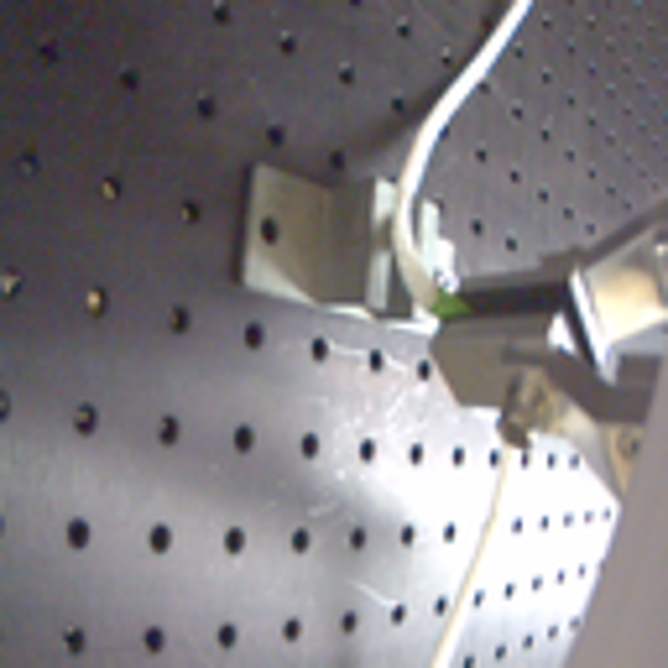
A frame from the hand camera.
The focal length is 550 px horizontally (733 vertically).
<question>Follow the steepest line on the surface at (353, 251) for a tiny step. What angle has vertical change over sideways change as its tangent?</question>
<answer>89°</answer>
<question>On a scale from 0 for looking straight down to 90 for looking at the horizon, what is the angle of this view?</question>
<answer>34°</answer>
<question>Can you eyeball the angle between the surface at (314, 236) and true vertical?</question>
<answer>88°</answer>
